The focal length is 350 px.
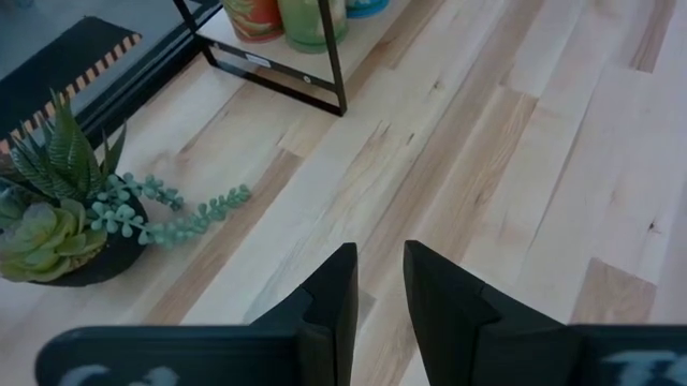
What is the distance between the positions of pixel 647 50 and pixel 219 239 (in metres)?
0.488

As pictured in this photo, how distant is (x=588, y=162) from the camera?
316 mm

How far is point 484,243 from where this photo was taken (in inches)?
11.48

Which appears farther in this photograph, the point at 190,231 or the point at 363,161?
the point at 363,161

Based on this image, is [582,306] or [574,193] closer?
[582,306]

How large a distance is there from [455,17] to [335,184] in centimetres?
27.6

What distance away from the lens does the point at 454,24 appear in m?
0.427

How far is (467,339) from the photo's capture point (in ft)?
0.201

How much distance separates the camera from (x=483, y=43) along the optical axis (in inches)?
15.92

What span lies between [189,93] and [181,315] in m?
0.265

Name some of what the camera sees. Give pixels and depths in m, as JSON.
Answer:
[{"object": "trailing plant", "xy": [55, 214], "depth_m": 0.260}]

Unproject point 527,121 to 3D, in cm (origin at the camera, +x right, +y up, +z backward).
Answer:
(18.1, 7.5, -34.6)

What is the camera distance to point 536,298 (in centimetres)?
26.7

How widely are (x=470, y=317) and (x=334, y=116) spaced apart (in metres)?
0.336

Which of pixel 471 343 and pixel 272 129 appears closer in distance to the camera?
pixel 471 343

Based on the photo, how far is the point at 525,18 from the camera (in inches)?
16.43

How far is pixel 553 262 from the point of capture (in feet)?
0.913

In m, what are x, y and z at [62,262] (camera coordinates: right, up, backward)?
(-0.208, -0.048, -0.252)
